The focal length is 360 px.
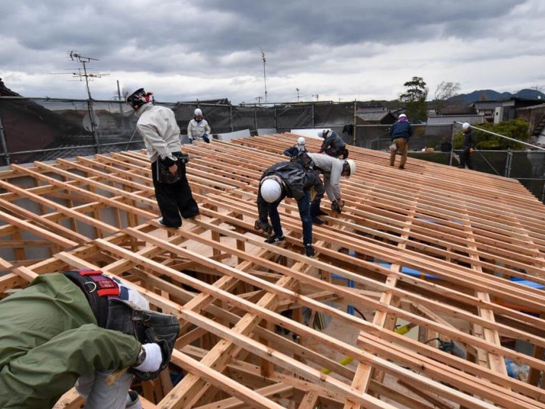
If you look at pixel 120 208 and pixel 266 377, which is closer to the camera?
pixel 266 377

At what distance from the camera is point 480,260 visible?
15.9 feet

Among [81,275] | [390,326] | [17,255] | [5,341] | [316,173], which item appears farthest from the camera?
[17,255]

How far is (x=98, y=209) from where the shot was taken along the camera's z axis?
5.16 metres

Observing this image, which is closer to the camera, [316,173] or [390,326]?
[390,326]

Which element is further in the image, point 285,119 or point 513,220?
point 285,119

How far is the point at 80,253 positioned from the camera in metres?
3.77

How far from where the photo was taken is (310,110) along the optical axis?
663 inches

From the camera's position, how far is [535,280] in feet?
13.5

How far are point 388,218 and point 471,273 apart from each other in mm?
1659

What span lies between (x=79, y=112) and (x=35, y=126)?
39.6 inches

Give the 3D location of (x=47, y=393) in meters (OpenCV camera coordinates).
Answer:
(-0.92, 0.78, 1.51)

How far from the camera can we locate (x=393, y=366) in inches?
95.3

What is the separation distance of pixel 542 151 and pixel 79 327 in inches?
544

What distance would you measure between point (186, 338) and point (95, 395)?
143 centimetres

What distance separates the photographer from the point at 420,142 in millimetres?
19179

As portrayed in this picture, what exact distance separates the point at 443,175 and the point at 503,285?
6.28 m

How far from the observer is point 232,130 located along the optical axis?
47.1 feet

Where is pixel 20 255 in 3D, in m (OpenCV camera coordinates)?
(-3.72, 0.76, 5.44)

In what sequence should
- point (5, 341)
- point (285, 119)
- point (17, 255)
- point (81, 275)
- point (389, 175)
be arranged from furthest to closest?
1. point (285, 119)
2. point (389, 175)
3. point (17, 255)
4. point (81, 275)
5. point (5, 341)

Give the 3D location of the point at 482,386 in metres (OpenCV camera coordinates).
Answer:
(1.39, 1.20, 2.37)

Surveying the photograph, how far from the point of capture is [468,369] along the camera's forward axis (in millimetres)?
2527

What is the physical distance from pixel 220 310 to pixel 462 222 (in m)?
4.29
